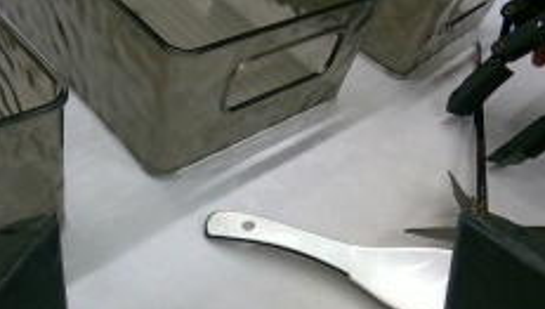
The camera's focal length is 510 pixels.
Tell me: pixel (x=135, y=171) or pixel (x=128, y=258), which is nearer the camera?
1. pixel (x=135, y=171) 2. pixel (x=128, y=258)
2.
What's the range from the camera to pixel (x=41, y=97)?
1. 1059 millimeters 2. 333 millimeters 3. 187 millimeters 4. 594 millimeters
3.
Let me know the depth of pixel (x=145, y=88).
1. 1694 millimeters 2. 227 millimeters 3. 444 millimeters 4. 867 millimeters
2.
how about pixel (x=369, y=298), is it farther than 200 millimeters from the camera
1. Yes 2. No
1.
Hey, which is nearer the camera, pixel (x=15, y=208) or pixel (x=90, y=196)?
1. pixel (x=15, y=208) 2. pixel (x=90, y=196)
1.
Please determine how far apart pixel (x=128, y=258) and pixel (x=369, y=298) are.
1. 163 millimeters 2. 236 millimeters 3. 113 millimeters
3.
